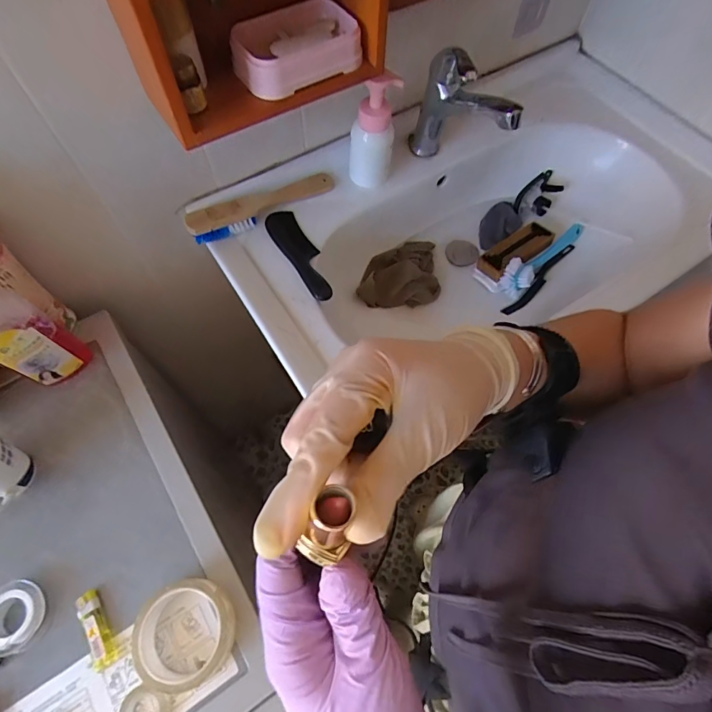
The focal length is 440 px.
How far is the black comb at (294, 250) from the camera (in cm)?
63.5
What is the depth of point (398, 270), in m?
0.728
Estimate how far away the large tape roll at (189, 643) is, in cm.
44.3
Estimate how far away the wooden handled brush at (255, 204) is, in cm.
65.9
